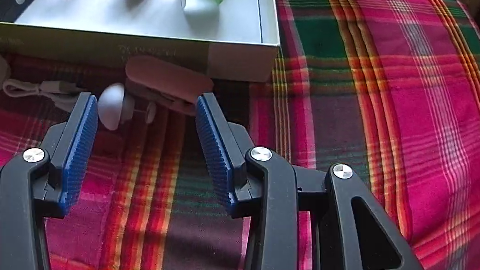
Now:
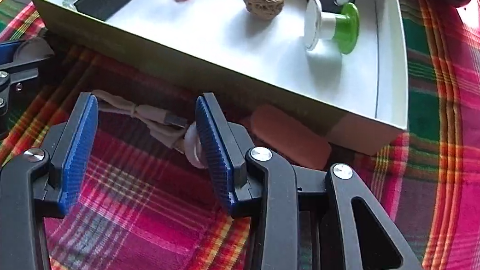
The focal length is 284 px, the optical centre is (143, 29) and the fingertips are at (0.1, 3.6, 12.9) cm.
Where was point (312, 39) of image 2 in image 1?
out of view
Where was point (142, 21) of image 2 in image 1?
[38, 18]
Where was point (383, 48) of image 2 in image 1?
out of view
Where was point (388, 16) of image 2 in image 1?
out of view
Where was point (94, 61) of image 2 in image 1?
[7, 60]
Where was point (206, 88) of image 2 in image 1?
[91, 56]
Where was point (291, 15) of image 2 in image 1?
out of view
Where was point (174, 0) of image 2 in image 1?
out of view
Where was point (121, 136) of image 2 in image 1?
[34, 114]
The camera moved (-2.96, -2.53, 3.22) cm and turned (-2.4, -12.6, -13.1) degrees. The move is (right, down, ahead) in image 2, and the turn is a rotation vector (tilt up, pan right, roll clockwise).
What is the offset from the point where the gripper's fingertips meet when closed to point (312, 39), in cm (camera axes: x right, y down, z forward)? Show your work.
In image 1: out of view, so can't triangulate
Estimated depth ≈ 14.9 cm
Right of the camera ≈ 10.1 cm
Down from the camera ≈ 0.6 cm
From the fingertips = (right, down, depth) - fingertips = (10.1, 0.6, 14.9) - (0.1, 3.6, 12.9) = (10.0, -3.0, 2.0) cm
Between the fingers? no
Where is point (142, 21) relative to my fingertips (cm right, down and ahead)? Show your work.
In image 1: (38, 18)
Lens distortion: too large to triangulate
Estimated depth ≈ 20.3 cm
Right of the camera = (x - centre x) · depth / focal length = (142 - 143) · 20.3 / 284 = -0.1 cm
Down from the camera = (y - centre y) · depth / focal length = (21 - 29) · 20.3 / 284 = -0.6 cm
From the fingertips = (right, down, depth) - fingertips = (-0.1, -0.6, 20.3) - (0.1, 3.6, 12.9) = (-0.2, -4.2, 7.4) cm
Between the fingers? no
